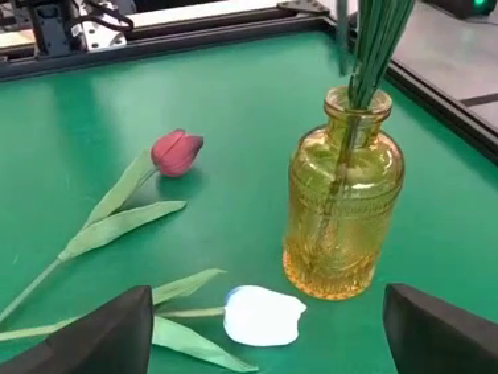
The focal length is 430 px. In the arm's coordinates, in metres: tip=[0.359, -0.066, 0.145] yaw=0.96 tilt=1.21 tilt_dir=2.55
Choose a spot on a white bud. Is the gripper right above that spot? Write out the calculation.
White bud: pixel (262, 317)
Going straight down, the gripper lands: below the image
Error right in the image: about 0.009 m
Error up in the image: about 0.088 m
Image right, in the arm's axes = (cos(yaw), sin(yaw)) = (cos(0.96), sin(0.96)) = (0.574, 0.819)
Image up, in the arm's axes = (-sin(yaw), cos(yaw)) = (-0.819, 0.574)
Move = error right * image right + error up * image up = 0.009 * (0.574, 0.819) + 0.088 * (-0.819, 0.574) = (-0.067, 0.058) m
Goal = tip + move = (0.359, -0.066) + (-0.067, 0.058) = (0.292, -0.008) m
Distance to move = sqrt((-0.067)^2 + 0.058^2) = 0.089 m
Lined up (within 0.02 m)? 0.089 >= 0.02, so no
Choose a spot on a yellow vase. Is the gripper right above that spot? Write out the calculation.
Yellow vase: pixel (342, 198)
Going straight down, the gripper lands: below the image
Error right in the image: about 0.052 m
Error up in the image: about 0.114 m
Image right, in the arm's axes = (cos(yaw), sin(yaw)) = (cos(0.96), sin(0.96)) = (0.574, 0.819)
Image up, in the arm's axes = (-sin(yaw), cos(yaw)) = (-0.819, 0.574)
Move = error right * image right + error up * image up = 0.052 * (0.574, 0.819) + 0.114 * (-0.819, 0.574) = (-0.064, 0.108) m
Goal = tip + move = (0.359, -0.066) + (-0.064, 0.108) = (0.295, 0.042) m
Distance to move = sqrt((-0.064)^2 + 0.108^2) = 0.126 m
Lined up (within 0.02 m)? 0.126 >= 0.02, so no
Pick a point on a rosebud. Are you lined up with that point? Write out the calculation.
Rosebud: pixel (175, 151)
Going straight down, the gripper lands: below the image
Error right in the image: about -0.054 m
Error up in the image: about 0.249 m
Image right, in the arm's axes = (cos(yaw), sin(yaw)) = (cos(0.96), sin(0.96)) = (0.574, 0.819)
Image up, in the arm's axes = (-sin(yaw), cos(yaw)) = (-0.819, 0.574)
Move = error right * image right + error up * image up = -0.054 * (0.574, 0.819) + 0.249 * (-0.819, 0.574) = (-0.235, 0.099) m
Goal = tip + move = (0.359, -0.066) + (-0.235, 0.099) = (0.124, 0.033) m
Distance to move = sqrt((-0.235)^2 + 0.099^2) = 0.255 m
Lined up (within 0.02 m)? 0.255 >= 0.02, so no
